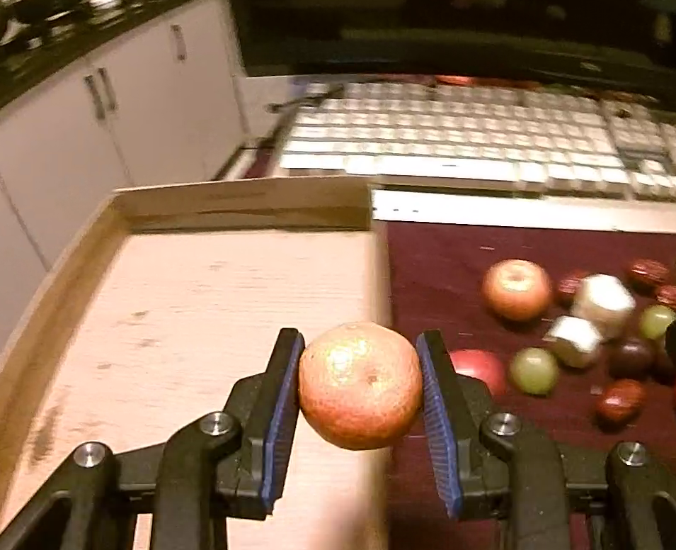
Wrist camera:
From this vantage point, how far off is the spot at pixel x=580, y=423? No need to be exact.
About 18 centimeters.
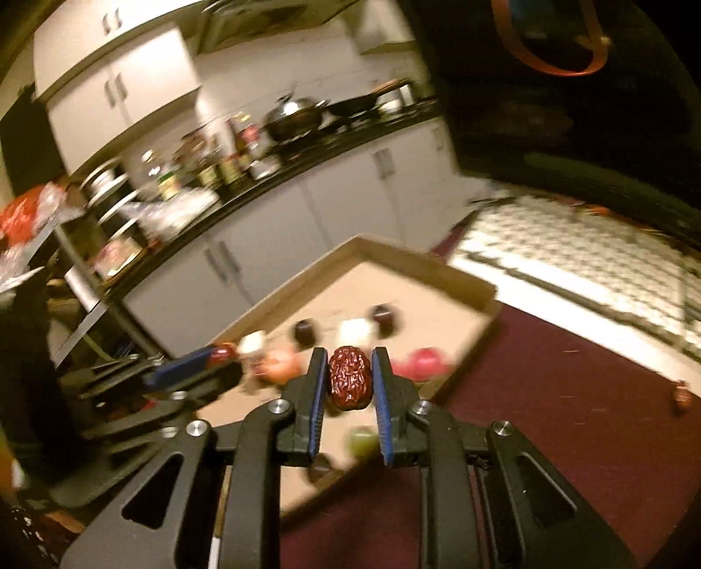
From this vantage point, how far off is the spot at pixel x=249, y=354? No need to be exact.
About 25 centimeters.
